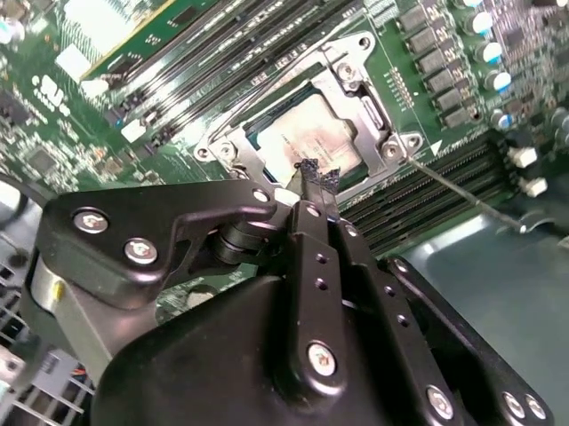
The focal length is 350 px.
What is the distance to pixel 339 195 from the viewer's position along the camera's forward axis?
0.195m

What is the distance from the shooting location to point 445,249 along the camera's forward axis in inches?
8.14

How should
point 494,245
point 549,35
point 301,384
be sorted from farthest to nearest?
point 494,245, point 549,35, point 301,384

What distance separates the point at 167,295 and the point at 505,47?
0.235m

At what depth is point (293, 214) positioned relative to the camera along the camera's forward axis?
0.116 m

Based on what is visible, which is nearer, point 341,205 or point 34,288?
point 34,288

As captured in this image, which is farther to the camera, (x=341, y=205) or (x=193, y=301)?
(x=193, y=301)

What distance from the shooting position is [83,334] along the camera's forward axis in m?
0.067

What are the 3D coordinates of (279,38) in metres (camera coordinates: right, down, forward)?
(-0.002, -0.076, 0.155)

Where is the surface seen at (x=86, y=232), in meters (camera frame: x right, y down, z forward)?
(-0.038, 0.004, 0.068)

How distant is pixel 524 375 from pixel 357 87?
5.49 inches

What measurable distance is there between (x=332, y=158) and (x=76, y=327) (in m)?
0.137

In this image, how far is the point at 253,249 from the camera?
0.113 metres

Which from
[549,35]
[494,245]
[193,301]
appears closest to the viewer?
[549,35]

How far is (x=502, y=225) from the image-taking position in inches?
7.71

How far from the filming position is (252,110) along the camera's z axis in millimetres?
171

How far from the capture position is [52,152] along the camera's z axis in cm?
18.3

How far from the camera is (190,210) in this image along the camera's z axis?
3.52 inches

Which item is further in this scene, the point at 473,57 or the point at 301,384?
the point at 473,57

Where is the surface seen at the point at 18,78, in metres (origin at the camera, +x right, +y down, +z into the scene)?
(-0.125, -0.063, 0.164)

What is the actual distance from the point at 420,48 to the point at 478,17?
2.5 centimetres

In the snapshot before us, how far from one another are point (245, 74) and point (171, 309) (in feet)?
0.539

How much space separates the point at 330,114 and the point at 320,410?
0.135 metres
